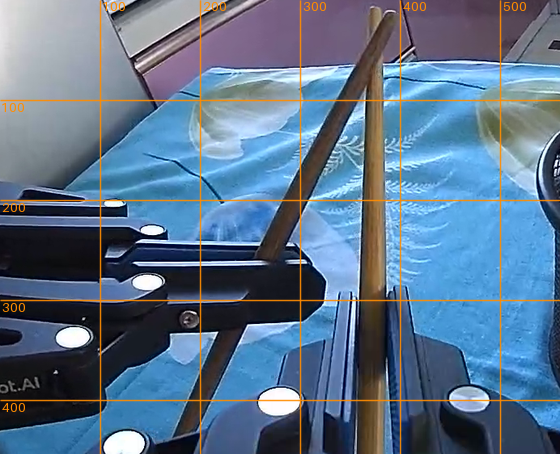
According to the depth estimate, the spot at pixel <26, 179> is 534 mm from the camera.
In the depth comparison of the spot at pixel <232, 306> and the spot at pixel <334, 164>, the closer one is the spot at pixel <232, 306>.
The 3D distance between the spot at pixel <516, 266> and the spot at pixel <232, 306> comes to 170 mm.
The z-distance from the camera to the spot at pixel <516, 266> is 233 mm.
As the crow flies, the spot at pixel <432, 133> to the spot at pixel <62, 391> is 310 mm.
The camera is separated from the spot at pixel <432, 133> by 341 mm.
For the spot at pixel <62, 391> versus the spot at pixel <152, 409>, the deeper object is the spot at pixel <152, 409>.
